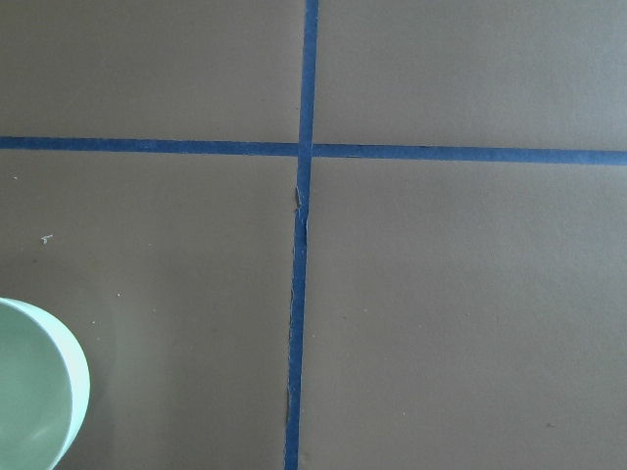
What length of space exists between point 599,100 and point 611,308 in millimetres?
152

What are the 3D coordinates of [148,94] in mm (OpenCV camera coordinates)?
(-129, -108, 351)

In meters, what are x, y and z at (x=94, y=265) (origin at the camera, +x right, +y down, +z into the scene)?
(-0.171, 0.025, 0.351)

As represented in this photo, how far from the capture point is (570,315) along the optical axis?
12.86 inches

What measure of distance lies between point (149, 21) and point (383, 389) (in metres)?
0.333

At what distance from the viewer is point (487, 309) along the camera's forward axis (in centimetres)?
33.1

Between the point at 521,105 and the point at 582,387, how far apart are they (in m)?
0.209

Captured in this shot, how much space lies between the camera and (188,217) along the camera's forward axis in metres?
0.347

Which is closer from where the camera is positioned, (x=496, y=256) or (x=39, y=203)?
(x=496, y=256)

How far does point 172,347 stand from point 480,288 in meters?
0.234

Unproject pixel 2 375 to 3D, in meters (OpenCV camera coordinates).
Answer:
(-0.241, 0.110, 0.347)

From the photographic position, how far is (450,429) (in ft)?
1.084

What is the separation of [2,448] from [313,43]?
38.6cm

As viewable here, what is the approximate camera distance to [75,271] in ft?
1.155

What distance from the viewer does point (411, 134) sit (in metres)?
0.337

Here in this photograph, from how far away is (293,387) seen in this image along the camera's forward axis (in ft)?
1.111

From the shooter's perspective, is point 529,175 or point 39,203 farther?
point 39,203

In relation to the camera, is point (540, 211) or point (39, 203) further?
point (39, 203)

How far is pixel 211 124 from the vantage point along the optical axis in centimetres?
34.7

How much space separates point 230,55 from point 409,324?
24.4 centimetres

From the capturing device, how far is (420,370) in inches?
13.10
